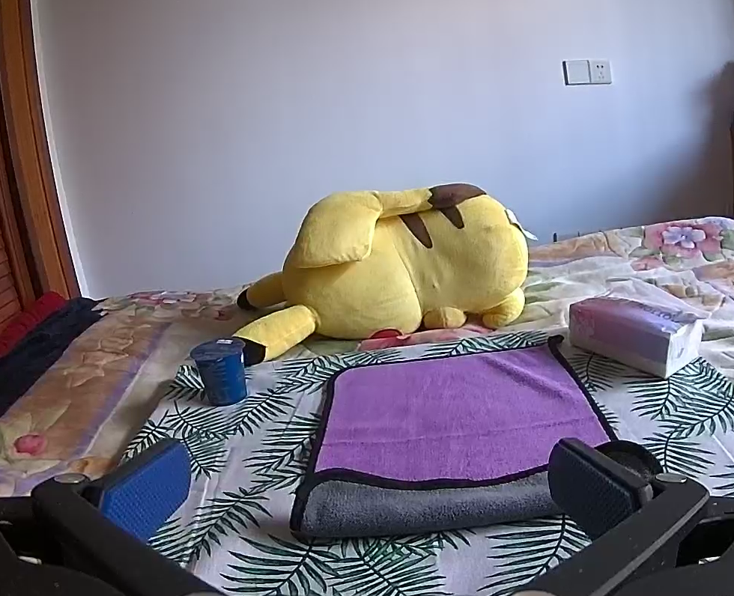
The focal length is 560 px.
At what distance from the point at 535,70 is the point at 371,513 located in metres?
1.709

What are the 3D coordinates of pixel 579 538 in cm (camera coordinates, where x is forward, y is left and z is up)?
(37.1, -16.0, -18.1)

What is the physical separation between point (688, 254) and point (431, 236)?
583 mm

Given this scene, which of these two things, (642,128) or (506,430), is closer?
(506,430)

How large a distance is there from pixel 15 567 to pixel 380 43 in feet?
6.184

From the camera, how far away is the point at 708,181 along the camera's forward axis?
178.5 centimetres

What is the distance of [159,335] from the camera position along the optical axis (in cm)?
92.7

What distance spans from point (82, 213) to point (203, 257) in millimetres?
536

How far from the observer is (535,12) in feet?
5.434

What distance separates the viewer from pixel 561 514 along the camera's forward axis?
1.320 ft

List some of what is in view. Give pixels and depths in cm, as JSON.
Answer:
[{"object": "purple towel", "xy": [458, 418], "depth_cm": 56.6}, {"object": "yellow plush toy", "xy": [405, 266], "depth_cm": 85.9}, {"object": "blue cup", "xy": [220, 368], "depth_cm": 64.9}, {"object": "tissue box", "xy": [638, 335], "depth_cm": 60.0}]

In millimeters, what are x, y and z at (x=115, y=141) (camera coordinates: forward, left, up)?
(1848, 925, 579)

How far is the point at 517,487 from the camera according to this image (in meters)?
0.427

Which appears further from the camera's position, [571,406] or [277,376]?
[277,376]

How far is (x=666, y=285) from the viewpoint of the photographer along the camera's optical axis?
898mm

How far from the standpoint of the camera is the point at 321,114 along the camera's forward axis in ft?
5.915

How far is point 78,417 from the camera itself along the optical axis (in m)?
0.664

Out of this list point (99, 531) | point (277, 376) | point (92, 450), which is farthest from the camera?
point (277, 376)
